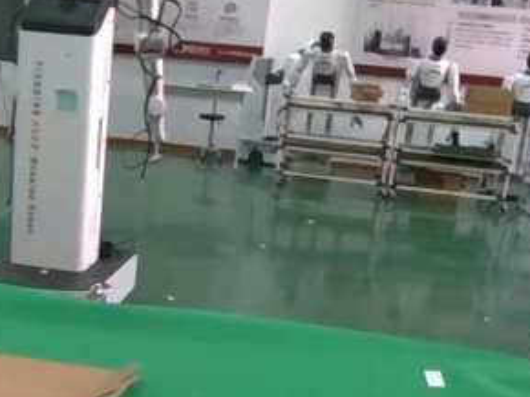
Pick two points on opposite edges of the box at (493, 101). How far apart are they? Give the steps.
Actual span ≈ 36.0 cm
Opposite edges: (465, 101), (512, 101)
Span in pixels = 512 − 465 = 47 px
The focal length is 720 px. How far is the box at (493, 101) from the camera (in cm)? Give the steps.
Depth = focal length × actual span ÷ span in pixels = 720 × 36.0 ÷ 47 = 551.5 cm
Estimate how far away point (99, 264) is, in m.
2.818
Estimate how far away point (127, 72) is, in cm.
630.7
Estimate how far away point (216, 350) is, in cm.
72.8
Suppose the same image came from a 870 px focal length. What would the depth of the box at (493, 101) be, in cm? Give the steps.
Depth = focal length × actual span ÷ span in pixels = 870 × 36.0 ÷ 47 = 666.4 cm
